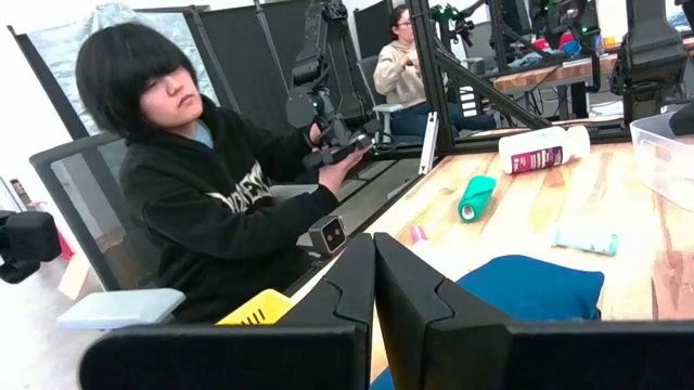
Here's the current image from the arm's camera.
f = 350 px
If air were blown at the bottle at <538, 150> from the photo's middle outward, which way would the bottle at <538, 150> be pushed, left or right?
right
If the right half of the photo were blacked out, could you still see the cap at <579, 139>?
no
